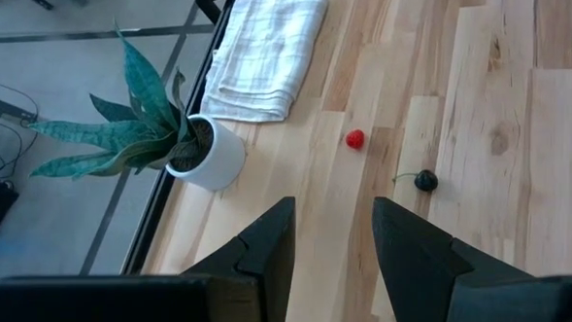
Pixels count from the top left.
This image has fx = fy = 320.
(1) Were the potted plant and the small dark berry located at (426, 180) swapped, would the camera then see the small dark berry located at (426, 180) to the left or right of the potted plant?
Solution: left
(2) Which is horizontally closer to the image's right edge, the potted plant or the small dark berry located at (426, 180)?
Solution: the small dark berry
